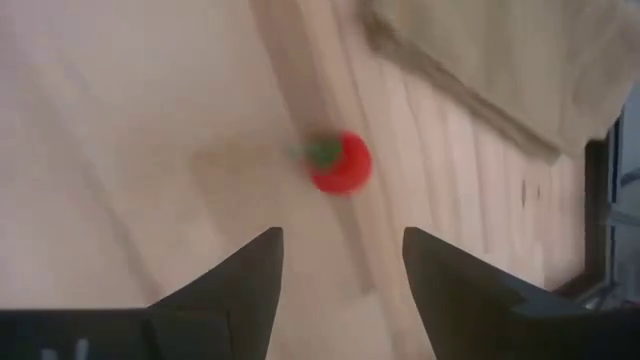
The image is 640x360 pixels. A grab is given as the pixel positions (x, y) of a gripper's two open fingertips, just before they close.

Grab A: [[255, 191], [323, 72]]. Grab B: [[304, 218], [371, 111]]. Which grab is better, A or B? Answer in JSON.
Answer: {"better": "B", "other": "misses"}

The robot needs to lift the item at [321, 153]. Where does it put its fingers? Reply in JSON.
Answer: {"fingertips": [[310, 202], [351, 116]]}

